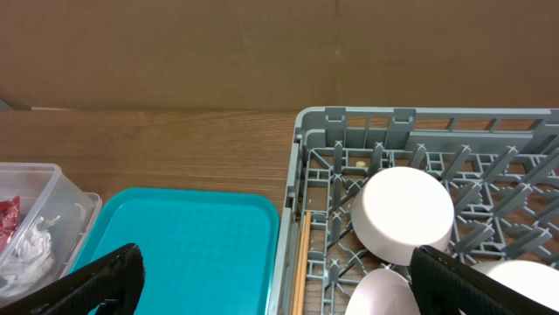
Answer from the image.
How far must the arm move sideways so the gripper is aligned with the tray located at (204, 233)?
left by 11.2 cm
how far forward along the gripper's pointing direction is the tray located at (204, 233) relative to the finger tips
around 27.3 cm
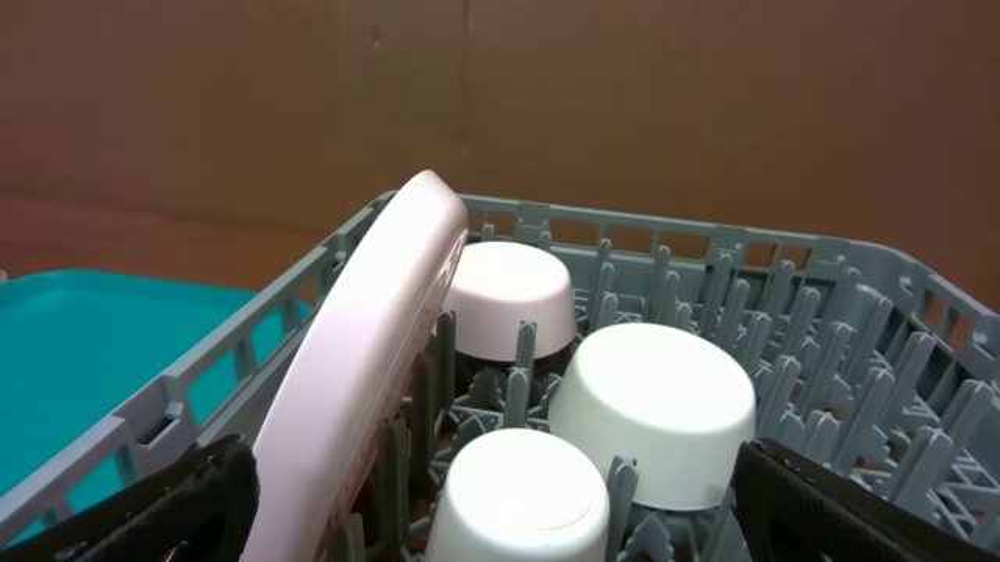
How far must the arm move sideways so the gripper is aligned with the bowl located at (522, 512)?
right by 0.8 cm
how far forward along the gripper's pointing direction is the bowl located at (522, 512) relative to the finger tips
around 4.3 cm
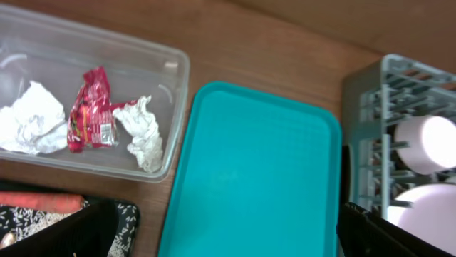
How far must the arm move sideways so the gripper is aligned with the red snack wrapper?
left by 21.1 cm
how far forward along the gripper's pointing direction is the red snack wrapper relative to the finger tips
around 24.6 cm
